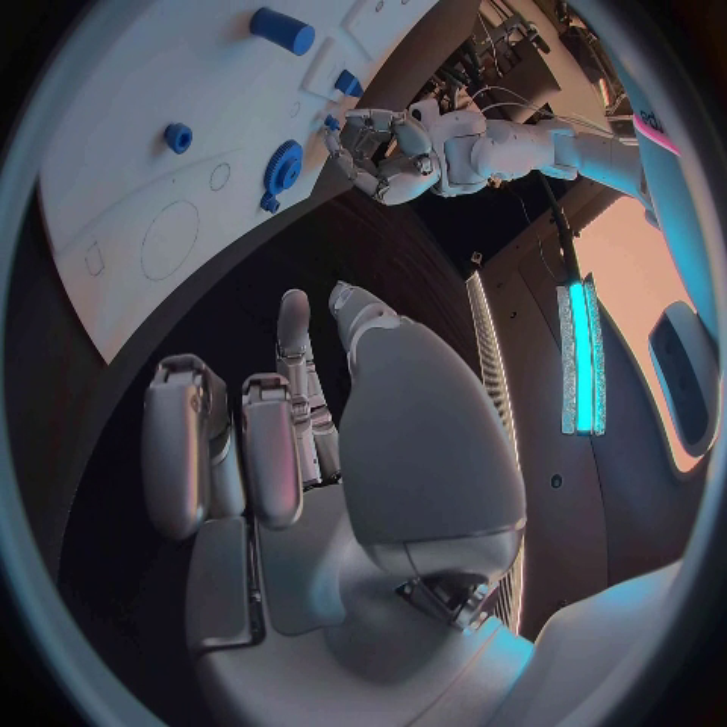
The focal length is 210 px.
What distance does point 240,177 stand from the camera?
0.506 feet

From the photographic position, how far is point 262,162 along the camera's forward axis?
0.547 ft

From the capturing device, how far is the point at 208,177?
0.119 metres

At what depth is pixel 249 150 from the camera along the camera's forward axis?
0.458 ft

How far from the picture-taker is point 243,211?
0.191 metres

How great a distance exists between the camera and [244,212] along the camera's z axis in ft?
0.641

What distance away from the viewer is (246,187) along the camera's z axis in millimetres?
171
